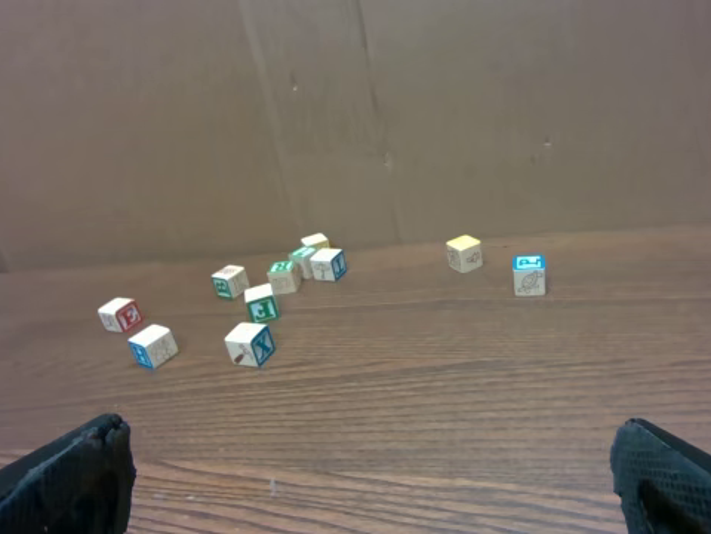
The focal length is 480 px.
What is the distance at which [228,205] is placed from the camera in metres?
0.722

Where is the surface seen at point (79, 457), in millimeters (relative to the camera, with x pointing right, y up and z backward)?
(-45, -31, -82)

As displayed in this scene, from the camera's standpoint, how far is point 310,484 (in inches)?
12.71

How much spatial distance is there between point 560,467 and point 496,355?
0.122 metres

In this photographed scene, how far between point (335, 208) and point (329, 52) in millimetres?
199

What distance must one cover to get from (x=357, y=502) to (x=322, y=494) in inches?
1.00

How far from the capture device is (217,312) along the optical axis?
1.917ft

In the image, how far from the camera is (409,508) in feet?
0.951

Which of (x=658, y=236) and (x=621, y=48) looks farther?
(x=658, y=236)

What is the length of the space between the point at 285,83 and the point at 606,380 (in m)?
0.492

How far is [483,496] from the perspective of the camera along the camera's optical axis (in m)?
0.286

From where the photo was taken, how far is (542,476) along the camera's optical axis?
28.8 centimetres

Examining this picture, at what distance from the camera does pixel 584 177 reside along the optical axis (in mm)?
554

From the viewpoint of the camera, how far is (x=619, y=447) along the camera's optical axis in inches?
3.55

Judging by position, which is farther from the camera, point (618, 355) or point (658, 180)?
point (658, 180)

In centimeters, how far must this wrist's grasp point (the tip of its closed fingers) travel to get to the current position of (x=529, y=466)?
24.6

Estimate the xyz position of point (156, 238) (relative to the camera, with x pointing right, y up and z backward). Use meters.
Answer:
(-0.323, 0.047, -0.802)

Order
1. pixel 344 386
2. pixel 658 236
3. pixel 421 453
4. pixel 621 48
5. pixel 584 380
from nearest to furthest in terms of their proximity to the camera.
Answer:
1. pixel 421 453
2. pixel 584 380
3. pixel 344 386
4. pixel 621 48
5. pixel 658 236

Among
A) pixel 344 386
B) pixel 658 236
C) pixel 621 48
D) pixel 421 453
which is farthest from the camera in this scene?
pixel 658 236

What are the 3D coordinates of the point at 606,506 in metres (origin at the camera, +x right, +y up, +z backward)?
(0.142, -0.135, -0.262)

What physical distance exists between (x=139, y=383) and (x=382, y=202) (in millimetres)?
357

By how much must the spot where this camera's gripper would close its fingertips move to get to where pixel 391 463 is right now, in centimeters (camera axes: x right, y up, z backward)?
(2.0, -9.9, -23.0)

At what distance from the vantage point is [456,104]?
55.9cm

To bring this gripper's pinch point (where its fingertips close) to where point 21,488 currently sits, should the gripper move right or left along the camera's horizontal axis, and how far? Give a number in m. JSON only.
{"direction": "left", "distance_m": 0.052}

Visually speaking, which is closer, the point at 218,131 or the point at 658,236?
the point at 658,236

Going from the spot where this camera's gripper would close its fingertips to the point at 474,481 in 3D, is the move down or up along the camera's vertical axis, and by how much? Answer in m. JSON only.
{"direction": "down", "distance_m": 0.100}

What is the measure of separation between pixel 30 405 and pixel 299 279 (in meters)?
0.299
